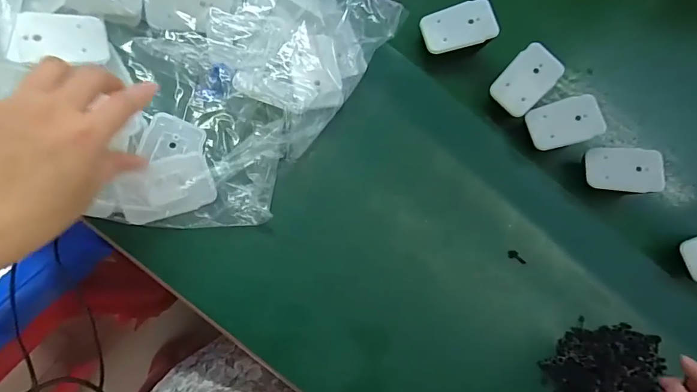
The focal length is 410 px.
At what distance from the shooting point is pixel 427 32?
15.56 inches

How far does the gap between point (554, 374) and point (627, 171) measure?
0.200m

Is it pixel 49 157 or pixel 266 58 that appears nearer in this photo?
pixel 49 157

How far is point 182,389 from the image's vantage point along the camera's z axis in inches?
16.76

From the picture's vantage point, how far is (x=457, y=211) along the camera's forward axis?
38.2cm

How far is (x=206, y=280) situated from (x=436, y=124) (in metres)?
0.254

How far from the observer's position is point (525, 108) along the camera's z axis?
39.5 cm

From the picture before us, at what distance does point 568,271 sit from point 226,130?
343 mm

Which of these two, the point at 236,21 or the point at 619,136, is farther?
the point at 619,136

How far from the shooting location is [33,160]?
0.713 feet

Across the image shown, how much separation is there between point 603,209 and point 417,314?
0.727ft

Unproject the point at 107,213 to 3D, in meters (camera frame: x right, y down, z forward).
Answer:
(-0.189, 0.014, 0.322)

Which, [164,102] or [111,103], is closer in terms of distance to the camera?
[111,103]

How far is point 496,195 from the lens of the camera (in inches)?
15.31

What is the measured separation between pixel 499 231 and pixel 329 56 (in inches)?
8.80

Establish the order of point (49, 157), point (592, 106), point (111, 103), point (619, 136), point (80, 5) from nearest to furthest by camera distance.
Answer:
point (49, 157), point (111, 103), point (80, 5), point (592, 106), point (619, 136)

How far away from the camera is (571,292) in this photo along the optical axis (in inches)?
15.27

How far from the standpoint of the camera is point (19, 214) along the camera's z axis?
8.35 inches

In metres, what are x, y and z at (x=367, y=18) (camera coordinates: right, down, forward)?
(0.016, -0.149, 0.345)

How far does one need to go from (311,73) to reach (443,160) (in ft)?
0.479

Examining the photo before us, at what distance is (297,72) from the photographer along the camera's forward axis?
0.366 m

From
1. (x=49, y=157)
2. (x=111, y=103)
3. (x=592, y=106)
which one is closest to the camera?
(x=49, y=157)

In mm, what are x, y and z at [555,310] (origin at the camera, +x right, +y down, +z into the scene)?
(192, 106, 382)
